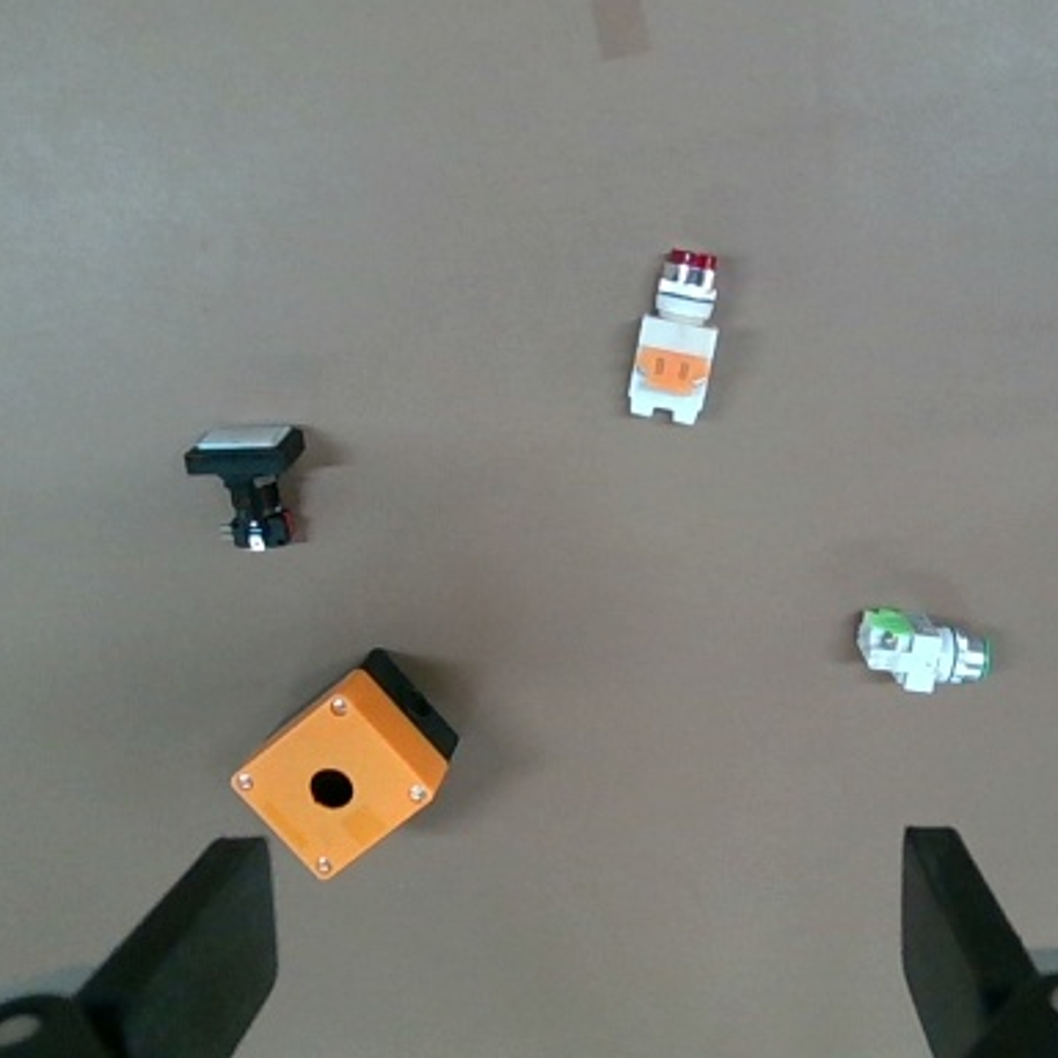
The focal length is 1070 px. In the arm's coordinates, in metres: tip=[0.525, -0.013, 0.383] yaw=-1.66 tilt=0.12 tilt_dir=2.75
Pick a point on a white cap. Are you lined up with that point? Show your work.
White cap: at (246, 483)
Where the gripper would land: (668, 421)
Offset right in the picture: about -0.212 m
Offset up in the picture: about -0.025 m
Picture right, in the arm's axes = (cos(yaw), sin(yaw)) = (cos(-1.66), sin(-1.66)) = (-0.089, -0.996)
Picture up, in the arm's axes = (-sin(yaw), cos(yaw)) = (0.996, -0.089)
Move = offset right * picture right + offset up * picture up = -0.212 * (-0.089, -0.996) + (-0.025) * (0.996, -0.089) = (-0.006, 0.213) m
Goal = tip + move = (0.525, -0.013) + (-0.006, 0.213) = (0.519, 0.200) m
Length of the move = sqrt((-0.006)^2 + 0.213^2) = 0.213 m
Lined up (within 0.02 m)? 0.213 >= 0.02, so no
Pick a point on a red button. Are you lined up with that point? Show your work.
Red button: at (679, 340)
Where the gripper would land: (668, 421)
Offset right in the picture: about 0.006 m
Offset up in the picture: about 0.044 m
Picture right, in the arm's axes = (cos(yaw), sin(yaw)) = (cos(-1.66), sin(-1.66)) = (-0.089, -0.996)
Picture up, in the arm's axes = (-sin(yaw), cos(yaw)) = (0.996, -0.089)
Move = offset right * picture right + offset up * picture up = 0.006 * (-0.089, -0.996) + 0.044 * (0.996, -0.089) = (0.043, -0.010) m
Goal = tip + move = (0.525, -0.013) + (0.043, -0.010) = (0.568, -0.023) m
Length of the move = sqrt(0.043^2 + (-0.010)^2) = 0.044 m
Lined up (within 0.02 m)? 0.044 >= 0.02, so no
